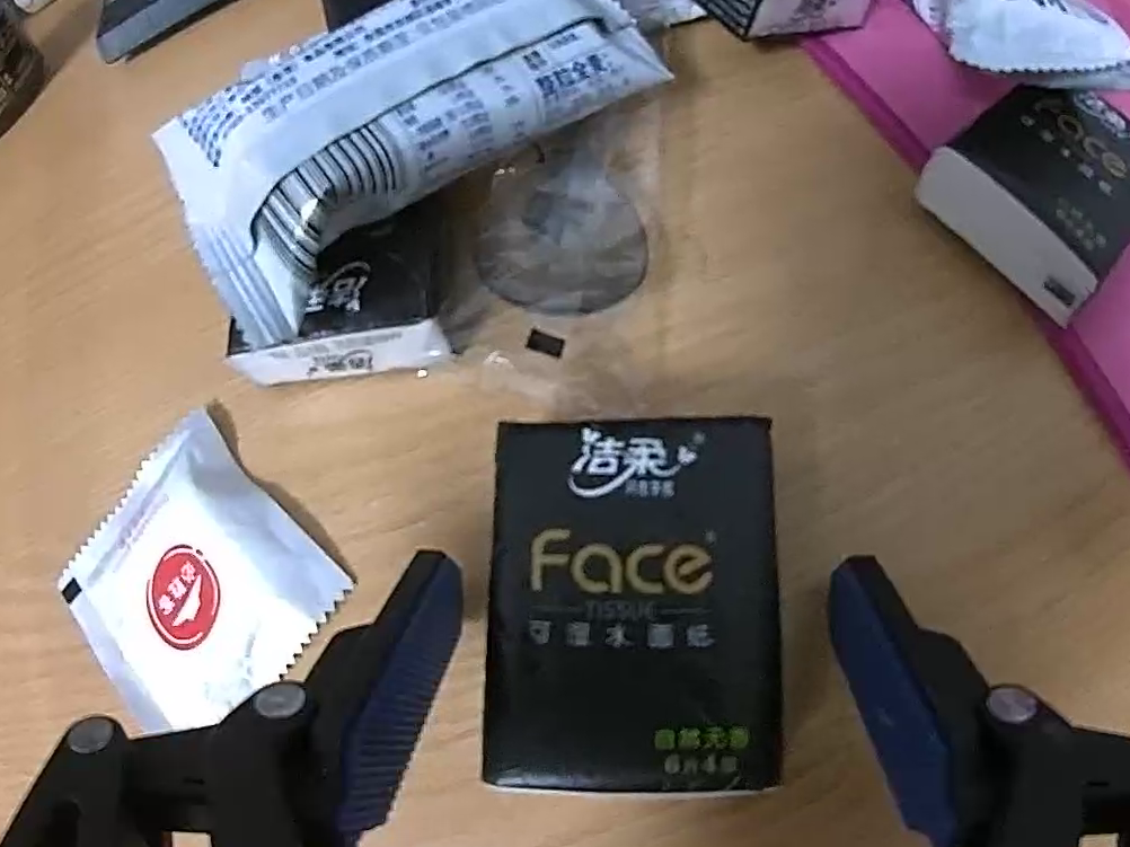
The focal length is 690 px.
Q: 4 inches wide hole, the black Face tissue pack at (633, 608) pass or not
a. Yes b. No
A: a
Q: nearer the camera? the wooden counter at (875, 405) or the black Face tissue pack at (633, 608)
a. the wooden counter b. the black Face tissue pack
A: b
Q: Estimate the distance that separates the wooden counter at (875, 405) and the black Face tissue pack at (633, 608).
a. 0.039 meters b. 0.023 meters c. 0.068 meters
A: c
